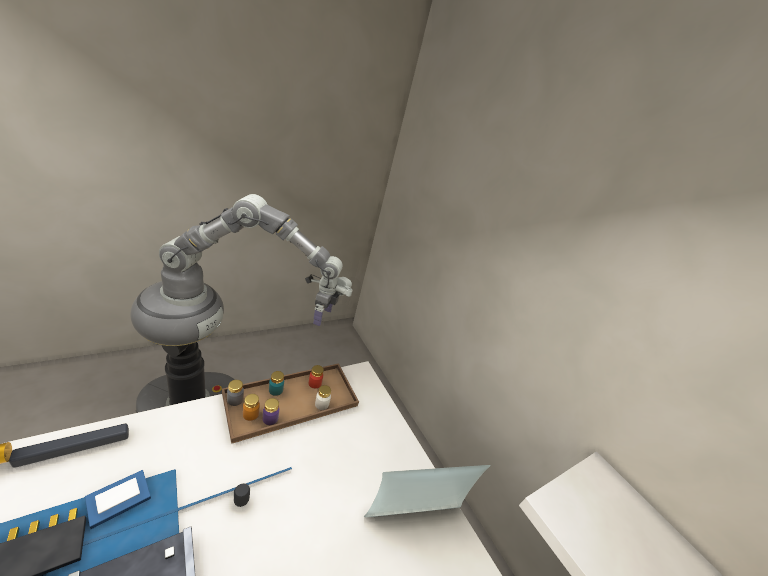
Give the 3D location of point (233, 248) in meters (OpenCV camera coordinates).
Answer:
(-0.978, -0.257, 2.173)

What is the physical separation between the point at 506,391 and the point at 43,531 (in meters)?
1.629

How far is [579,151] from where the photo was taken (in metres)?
1.236

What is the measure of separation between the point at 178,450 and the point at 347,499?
22.15 inches

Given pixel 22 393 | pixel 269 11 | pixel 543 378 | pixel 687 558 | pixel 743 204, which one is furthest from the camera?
pixel 22 393

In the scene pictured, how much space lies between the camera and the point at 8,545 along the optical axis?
30.85 inches

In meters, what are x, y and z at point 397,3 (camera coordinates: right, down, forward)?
(0.074, -1.562, 1.835)

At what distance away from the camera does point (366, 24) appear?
5.974 feet

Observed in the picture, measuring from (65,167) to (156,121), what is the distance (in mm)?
460

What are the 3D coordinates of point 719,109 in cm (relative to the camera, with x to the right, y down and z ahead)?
(92.1, -49.0, 91.8)

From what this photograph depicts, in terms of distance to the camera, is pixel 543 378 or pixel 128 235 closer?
pixel 543 378

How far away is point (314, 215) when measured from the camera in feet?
7.601

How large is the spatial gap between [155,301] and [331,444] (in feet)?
2.861

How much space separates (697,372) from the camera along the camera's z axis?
100.2cm

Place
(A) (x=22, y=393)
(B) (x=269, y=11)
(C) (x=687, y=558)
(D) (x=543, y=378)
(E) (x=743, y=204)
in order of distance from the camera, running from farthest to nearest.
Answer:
1. (A) (x=22, y=393)
2. (B) (x=269, y=11)
3. (D) (x=543, y=378)
4. (C) (x=687, y=558)
5. (E) (x=743, y=204)

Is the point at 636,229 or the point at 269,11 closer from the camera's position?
the point at 636,229

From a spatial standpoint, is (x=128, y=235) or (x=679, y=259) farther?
(x=128, y=235)

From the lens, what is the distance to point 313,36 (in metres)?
1.737

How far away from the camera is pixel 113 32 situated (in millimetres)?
1399

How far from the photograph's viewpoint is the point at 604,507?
1.084 metres

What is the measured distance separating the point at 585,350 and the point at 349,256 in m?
1.806

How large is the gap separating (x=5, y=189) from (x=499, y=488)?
2725 mm

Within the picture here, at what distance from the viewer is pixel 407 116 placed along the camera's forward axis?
2082 millimetres
